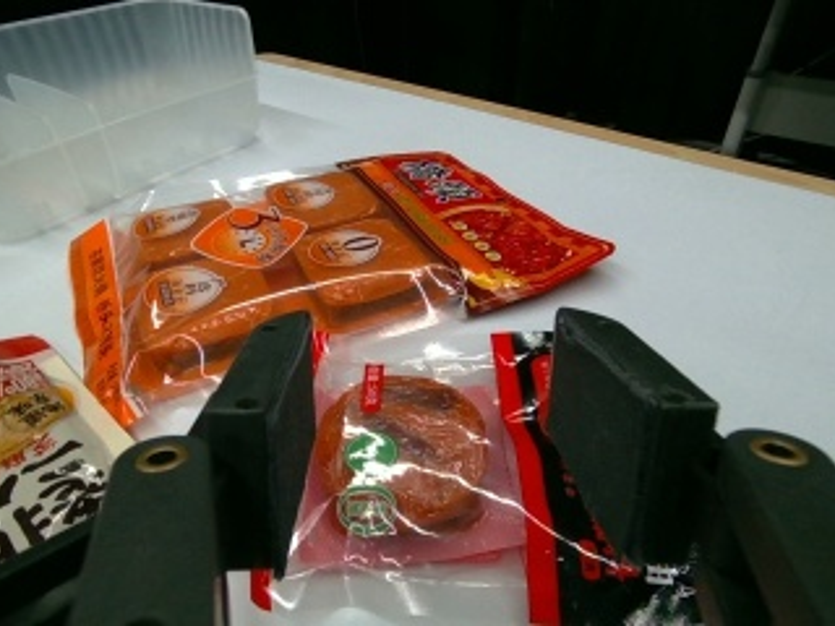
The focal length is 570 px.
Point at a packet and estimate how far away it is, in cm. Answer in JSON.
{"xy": [387, 243], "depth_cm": 29.1}
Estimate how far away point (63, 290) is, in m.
0.31
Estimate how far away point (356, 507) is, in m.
0.18
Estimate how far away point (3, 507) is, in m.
0.18
